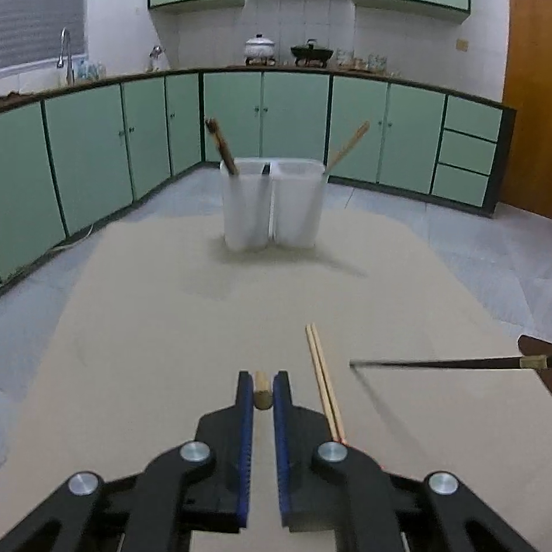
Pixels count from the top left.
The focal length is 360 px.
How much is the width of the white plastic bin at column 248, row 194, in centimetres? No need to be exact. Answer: That'd be about 7 cm.
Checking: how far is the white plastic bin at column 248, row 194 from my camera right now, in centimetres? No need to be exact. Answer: Approximately 47 cm.
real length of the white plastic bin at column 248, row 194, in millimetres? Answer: About 137 mm, I think.
